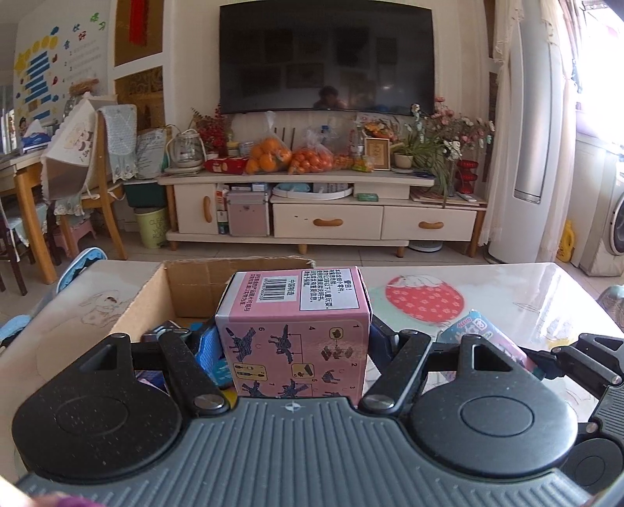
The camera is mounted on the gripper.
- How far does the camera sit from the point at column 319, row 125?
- About 1381 mm
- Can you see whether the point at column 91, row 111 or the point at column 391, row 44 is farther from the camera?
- The point at column 391, row 44
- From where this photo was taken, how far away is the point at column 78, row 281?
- About 483 mm
